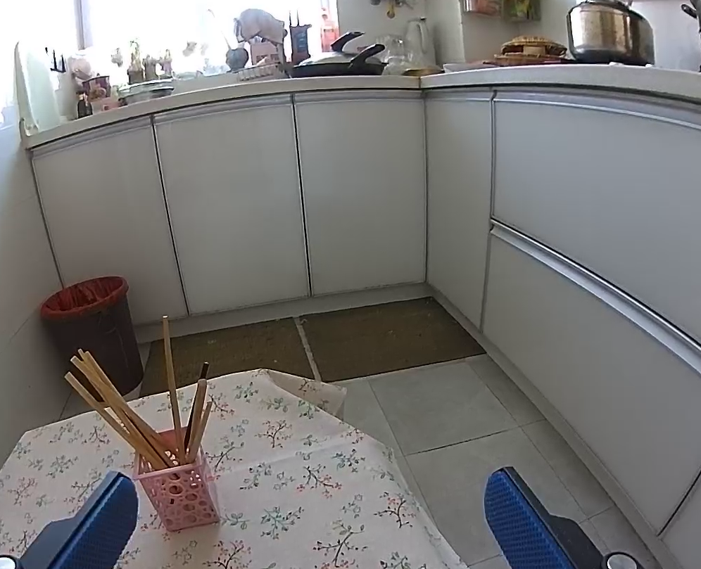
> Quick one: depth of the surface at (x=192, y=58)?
1.565 m or so.
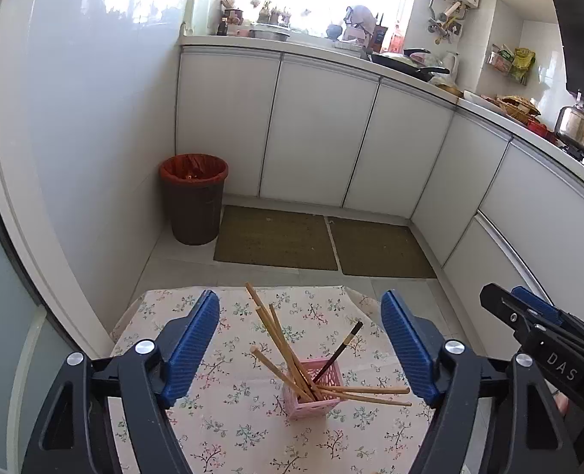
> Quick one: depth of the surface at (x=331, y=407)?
0.350 m or so.
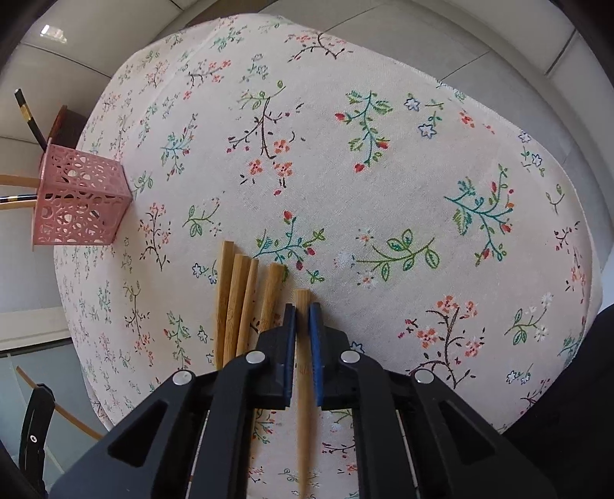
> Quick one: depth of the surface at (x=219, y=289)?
0.139 m or so.
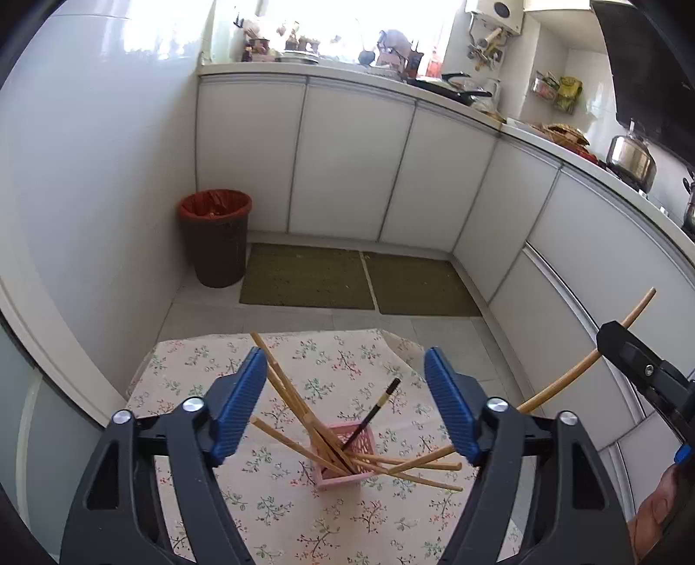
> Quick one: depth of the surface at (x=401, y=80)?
1.030 m or so.
